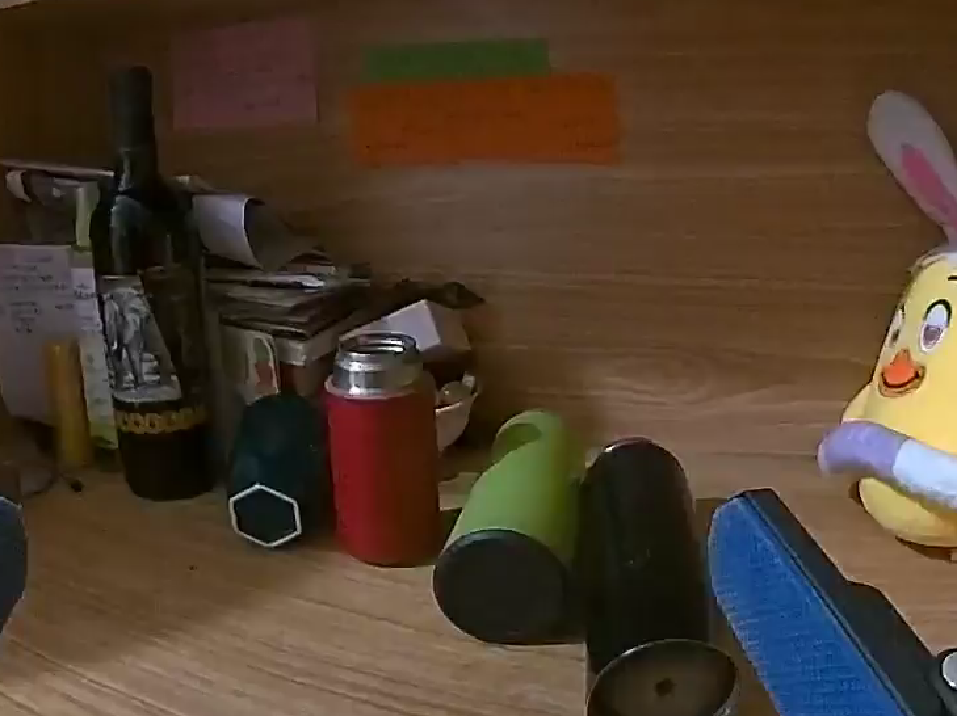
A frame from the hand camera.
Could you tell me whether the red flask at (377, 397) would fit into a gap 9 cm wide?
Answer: yes
